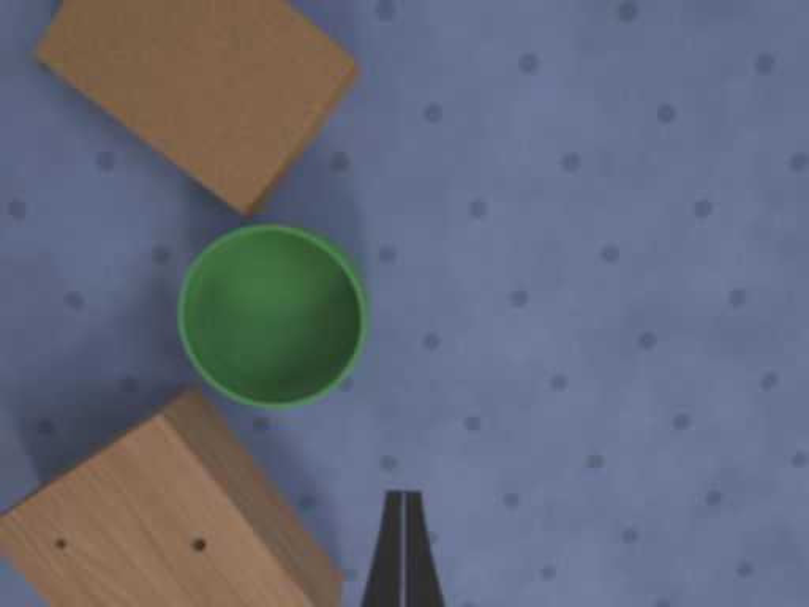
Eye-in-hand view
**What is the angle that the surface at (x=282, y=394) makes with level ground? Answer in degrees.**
90

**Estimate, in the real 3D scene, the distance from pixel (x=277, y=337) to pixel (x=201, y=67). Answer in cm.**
14.0

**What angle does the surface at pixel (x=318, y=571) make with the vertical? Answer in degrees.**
0

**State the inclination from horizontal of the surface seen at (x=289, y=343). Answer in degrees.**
0

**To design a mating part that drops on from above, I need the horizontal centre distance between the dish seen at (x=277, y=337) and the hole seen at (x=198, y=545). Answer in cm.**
12.3

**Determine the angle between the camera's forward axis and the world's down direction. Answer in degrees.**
10

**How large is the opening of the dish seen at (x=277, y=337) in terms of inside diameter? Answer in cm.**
8.8

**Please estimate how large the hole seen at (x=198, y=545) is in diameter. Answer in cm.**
0.7

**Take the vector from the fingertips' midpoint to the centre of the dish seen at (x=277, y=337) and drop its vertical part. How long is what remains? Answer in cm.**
8.0

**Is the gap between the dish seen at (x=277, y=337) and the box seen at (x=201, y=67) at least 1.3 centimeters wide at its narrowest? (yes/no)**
No

